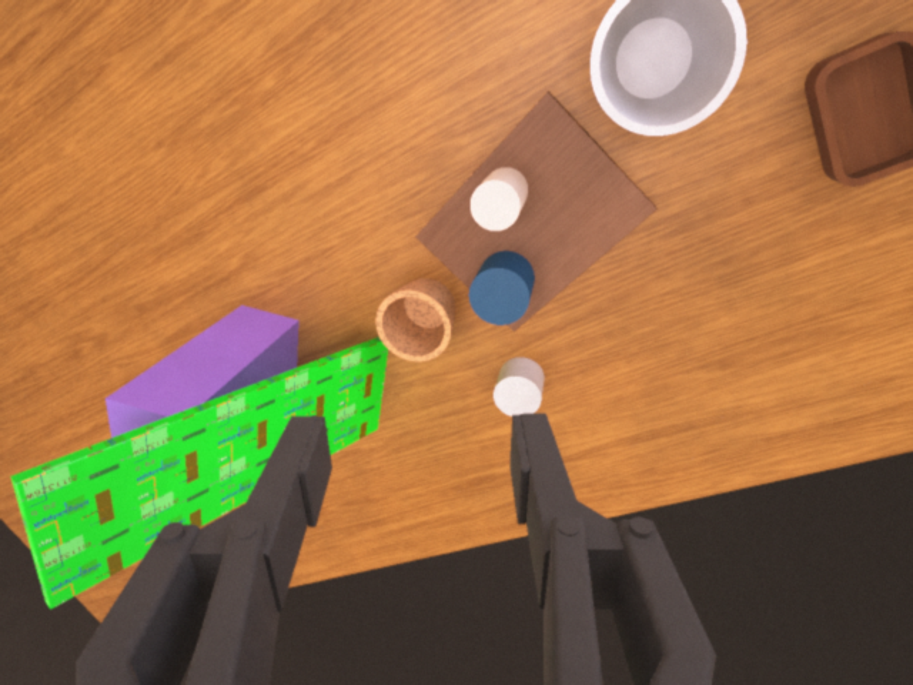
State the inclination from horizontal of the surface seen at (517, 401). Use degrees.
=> 0
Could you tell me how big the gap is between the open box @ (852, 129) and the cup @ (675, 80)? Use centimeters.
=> 5.6
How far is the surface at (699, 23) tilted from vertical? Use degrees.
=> 15
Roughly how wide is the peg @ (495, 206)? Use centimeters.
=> 3.0
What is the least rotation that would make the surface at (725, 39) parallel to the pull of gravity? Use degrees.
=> 5
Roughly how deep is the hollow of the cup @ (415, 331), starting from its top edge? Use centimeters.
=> 3.9
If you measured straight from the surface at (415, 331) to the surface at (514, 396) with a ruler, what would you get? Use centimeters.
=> 9.2
